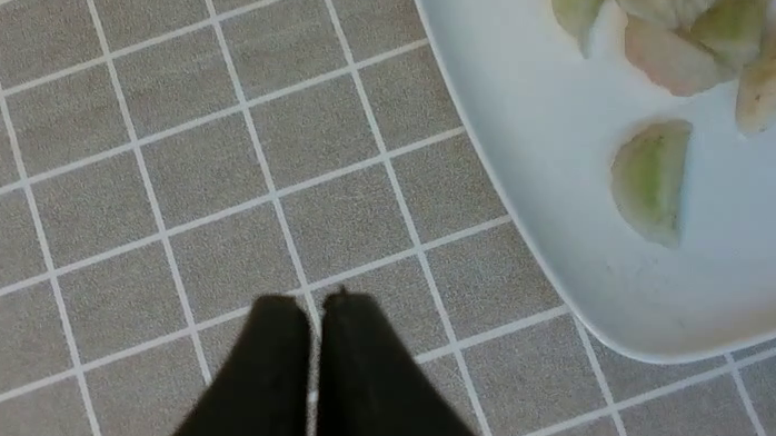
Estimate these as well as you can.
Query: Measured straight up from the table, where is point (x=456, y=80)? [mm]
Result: 18 mm.
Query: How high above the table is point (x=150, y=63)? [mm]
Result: 0 mm.
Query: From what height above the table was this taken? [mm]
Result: 400 mm.
